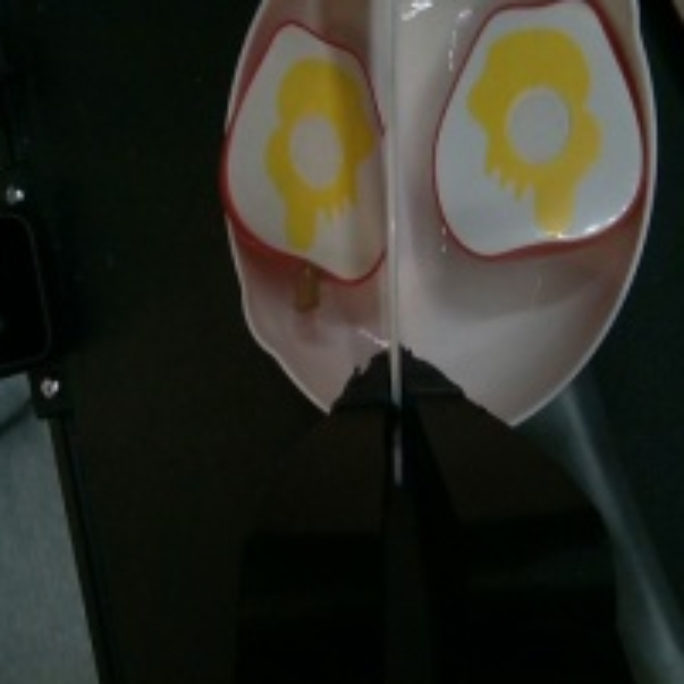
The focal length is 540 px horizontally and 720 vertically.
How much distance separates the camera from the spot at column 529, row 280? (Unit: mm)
approximately 158mm

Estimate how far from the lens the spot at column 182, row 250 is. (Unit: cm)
approximately 20cm

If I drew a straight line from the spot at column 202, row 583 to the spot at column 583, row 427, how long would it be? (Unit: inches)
approximately 6in

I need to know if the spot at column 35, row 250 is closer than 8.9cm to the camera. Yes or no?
no

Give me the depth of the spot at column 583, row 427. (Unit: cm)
approximately 16cm

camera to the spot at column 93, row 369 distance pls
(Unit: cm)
approximately 21cm

